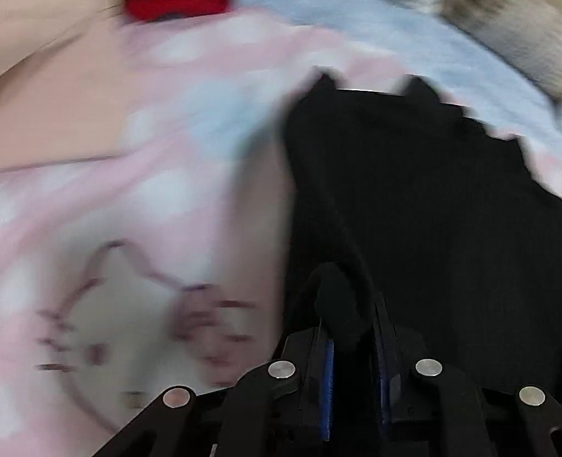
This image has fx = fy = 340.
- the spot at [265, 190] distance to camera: 9.7 inches.
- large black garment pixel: [453, 215]
